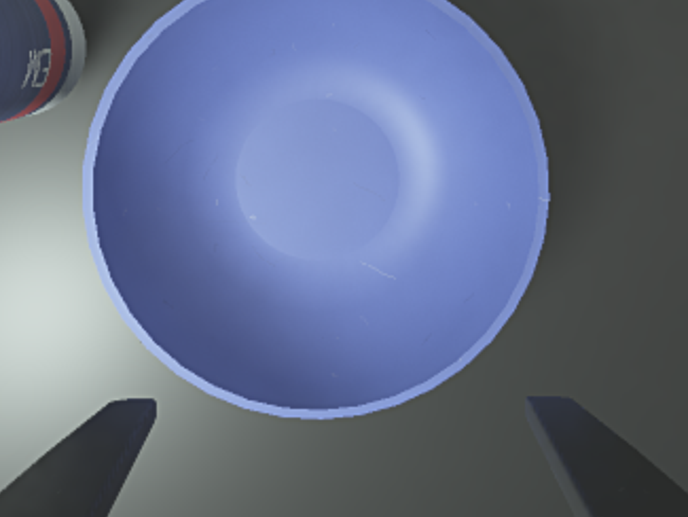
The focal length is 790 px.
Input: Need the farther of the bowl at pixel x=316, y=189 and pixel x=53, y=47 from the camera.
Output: The bowl at pixel x=316, y=189
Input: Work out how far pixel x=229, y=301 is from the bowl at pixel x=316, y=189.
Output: Approx. 0.048 metres
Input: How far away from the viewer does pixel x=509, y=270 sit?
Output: Approx. 0.244 metres
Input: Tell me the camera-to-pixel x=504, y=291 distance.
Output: Approx. 0.243 metres
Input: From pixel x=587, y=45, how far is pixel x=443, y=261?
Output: Approx. 0.088 metres
